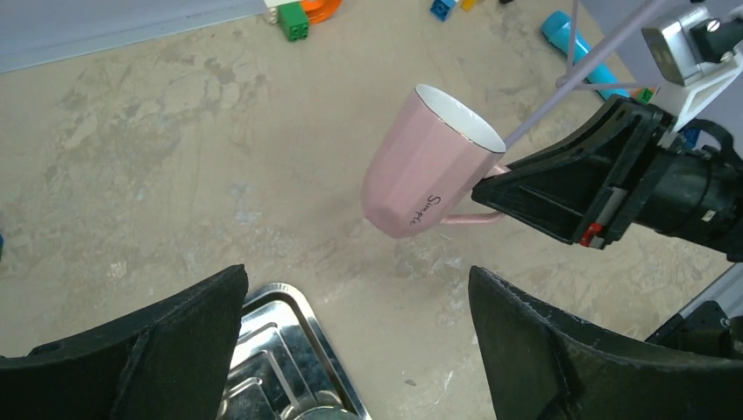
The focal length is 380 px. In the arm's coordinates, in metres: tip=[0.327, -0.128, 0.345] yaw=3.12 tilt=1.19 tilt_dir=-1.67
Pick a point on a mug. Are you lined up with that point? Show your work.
Mug: pixel (427, 166)
Going straight down, the gripper lands at: (310, 323)
Error right in the image ≈ 0.062 m
Error up in the image ≈ 0.094 m
Image right, in the arm's axes = (cos(yaw), sin(yaw)) = (cos(3.12), sin(3.12)) = (-1.000, 0.022)
Image up, in the arm's axes = (-sin(yaw), cos(yaw)) = (-0.022, -1.000)
Move = error right × image right + error up × image up = 0.062 × (-1.000, 0.022) + 0.094 × (-0.022, -1.000) = (-0.064, -0.093) m
Target = tip + move = (0.327, -0.128) + (-0.064, -0.093) = (0.263, -0.221) m
Length of the move = √((-0.064)² + (-0.093)²) = 0.113 m
Lined up (within 0.02 m)? 0.113 ≥ 0.02, so no
